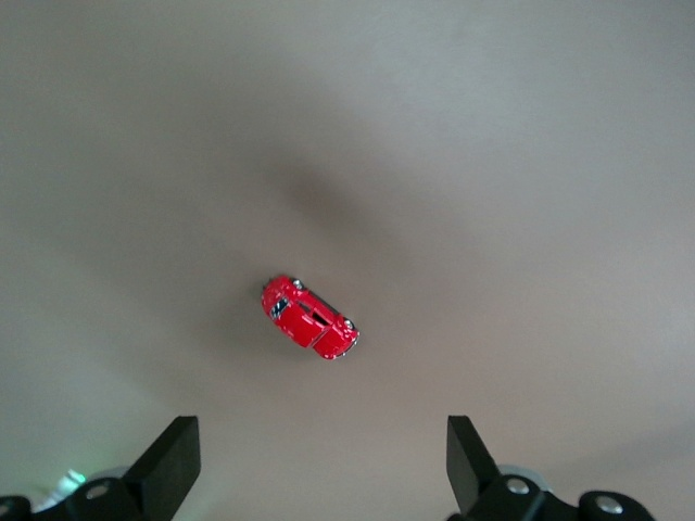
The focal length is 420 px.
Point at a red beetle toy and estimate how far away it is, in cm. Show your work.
Location: (302, 315)
Endpoints: (265, 285), (347, 350)
Span in the image = √((347 - 265)² + (350 - 285)²) = 105 px
Real span ≈ 10.6 cm
Depth = focal length · real span / span in the image = 420 · 10.6 / 105 = 42.4 cm
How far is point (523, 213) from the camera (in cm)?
39.3
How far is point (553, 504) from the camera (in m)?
0.102
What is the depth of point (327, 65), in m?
0.351
